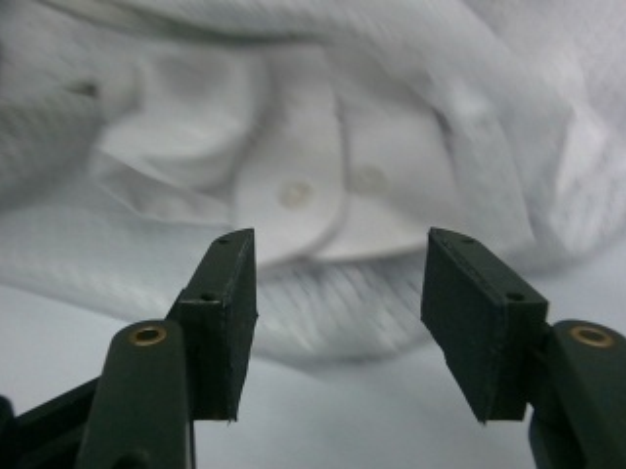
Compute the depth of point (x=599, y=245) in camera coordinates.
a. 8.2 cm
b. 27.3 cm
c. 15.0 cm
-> c. 15.0 cm
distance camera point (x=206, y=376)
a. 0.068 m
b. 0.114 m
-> a. 0.068 m
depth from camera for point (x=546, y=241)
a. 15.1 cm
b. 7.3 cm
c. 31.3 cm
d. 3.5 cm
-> a. 15.1 cm
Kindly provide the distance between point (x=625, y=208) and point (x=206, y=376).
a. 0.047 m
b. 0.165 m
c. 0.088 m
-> b. 0.165 m
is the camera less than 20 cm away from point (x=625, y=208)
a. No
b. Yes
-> b. Yes
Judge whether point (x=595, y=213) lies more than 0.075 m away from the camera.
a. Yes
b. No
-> a. Yes
